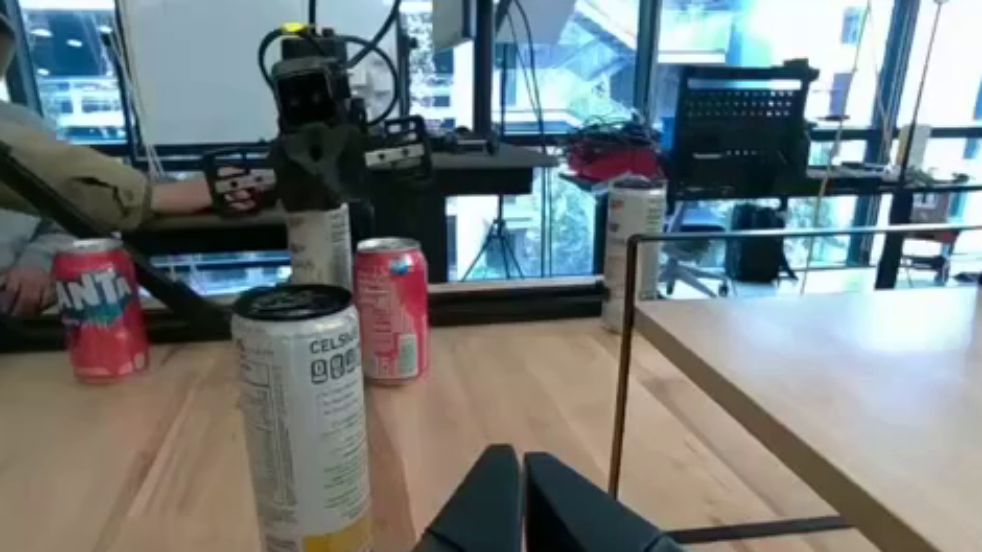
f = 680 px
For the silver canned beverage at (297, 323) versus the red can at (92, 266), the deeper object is the red can.
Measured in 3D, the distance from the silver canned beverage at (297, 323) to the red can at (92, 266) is 0.390m.
